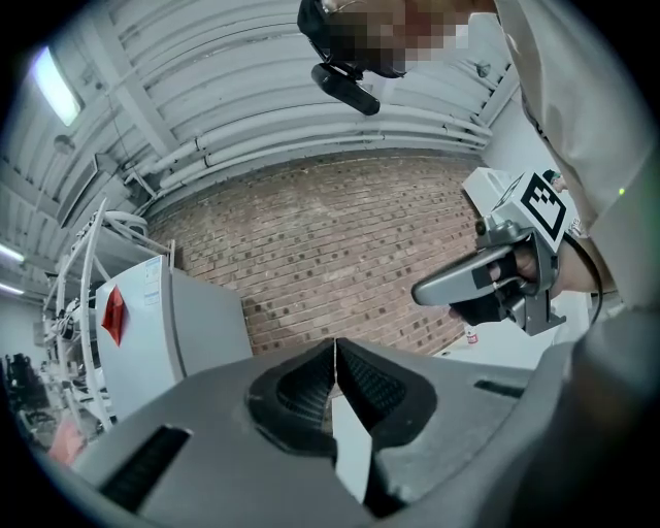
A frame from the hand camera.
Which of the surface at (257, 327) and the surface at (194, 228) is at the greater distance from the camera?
the surface at (194, 228)
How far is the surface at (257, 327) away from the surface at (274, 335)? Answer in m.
0.117 m
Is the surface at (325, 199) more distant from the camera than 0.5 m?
yes
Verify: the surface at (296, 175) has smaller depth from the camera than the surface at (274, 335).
no
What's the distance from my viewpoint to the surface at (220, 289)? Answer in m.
0.627 m
